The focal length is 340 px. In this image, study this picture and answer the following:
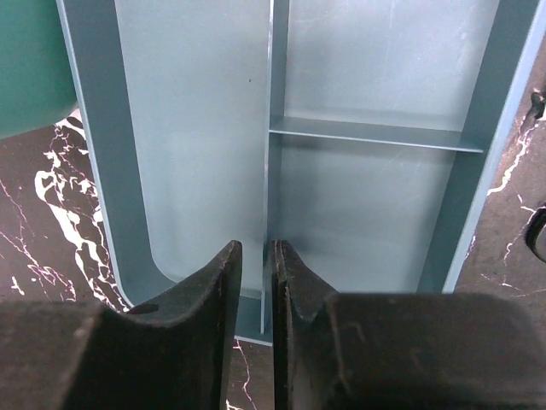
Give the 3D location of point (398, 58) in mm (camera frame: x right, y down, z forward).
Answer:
(47, -56, 124)

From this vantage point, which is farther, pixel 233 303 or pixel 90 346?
pixel 233 303

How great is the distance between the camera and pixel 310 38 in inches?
5.02

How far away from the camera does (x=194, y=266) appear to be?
0.623 feet

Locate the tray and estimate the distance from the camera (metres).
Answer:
(358,196), 0.150 metres

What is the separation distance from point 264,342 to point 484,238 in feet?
0.370

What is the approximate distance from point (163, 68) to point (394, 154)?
105mm

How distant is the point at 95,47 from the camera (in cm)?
13.2

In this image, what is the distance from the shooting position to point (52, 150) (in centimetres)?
18.0

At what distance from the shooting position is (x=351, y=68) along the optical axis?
12.9cm

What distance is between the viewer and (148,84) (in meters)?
0.149

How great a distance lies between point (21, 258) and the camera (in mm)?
224

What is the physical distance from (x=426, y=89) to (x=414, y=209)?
5.0cm

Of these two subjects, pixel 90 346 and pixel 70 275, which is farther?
pixel 70 275

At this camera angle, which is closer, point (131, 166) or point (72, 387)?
point (72, 387)

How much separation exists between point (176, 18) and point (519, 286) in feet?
0.632

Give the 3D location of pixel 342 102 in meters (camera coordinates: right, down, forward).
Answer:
(0.028, -0.042, 0.135)

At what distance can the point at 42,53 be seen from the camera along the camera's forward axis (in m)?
0.127
